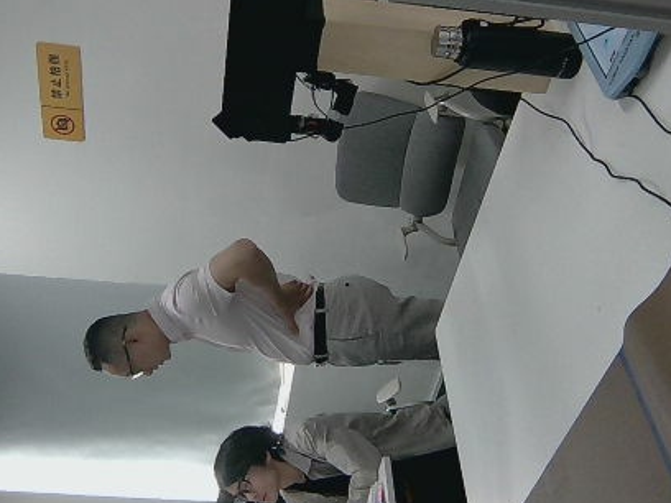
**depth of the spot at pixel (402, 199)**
277.5 cm

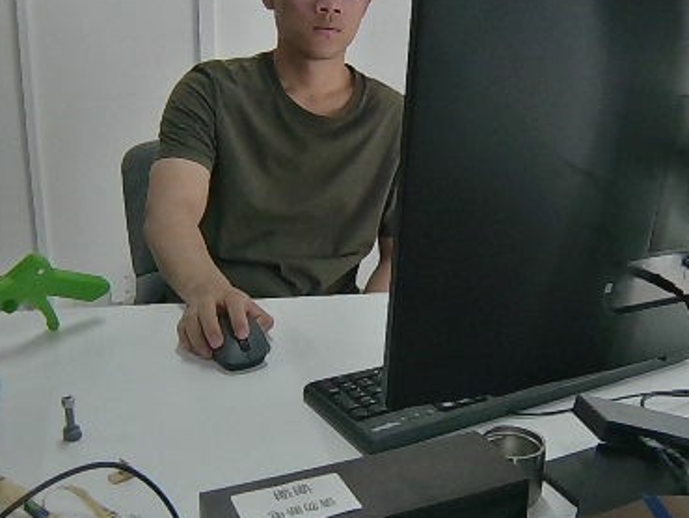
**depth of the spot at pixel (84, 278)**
106.0 cm

